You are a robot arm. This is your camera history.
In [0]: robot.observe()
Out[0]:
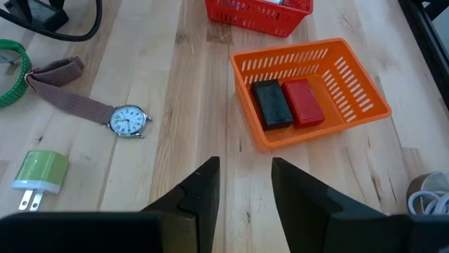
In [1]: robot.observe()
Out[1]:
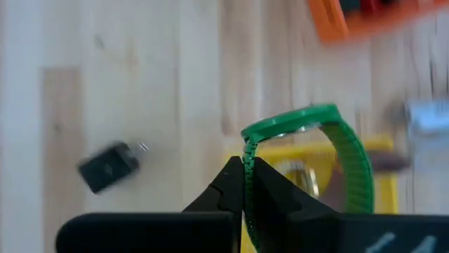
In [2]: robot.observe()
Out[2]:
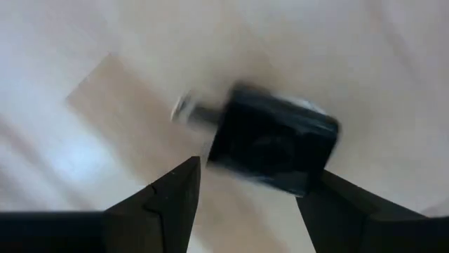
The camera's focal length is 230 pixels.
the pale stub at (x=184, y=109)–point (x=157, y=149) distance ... 2.6 cm
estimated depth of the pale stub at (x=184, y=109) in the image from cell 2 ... 10.8 cm
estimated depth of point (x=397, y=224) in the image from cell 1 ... 3.5 cm
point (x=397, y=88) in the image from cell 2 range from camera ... 9.7 cm
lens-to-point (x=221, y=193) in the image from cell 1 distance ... 7.0 cm
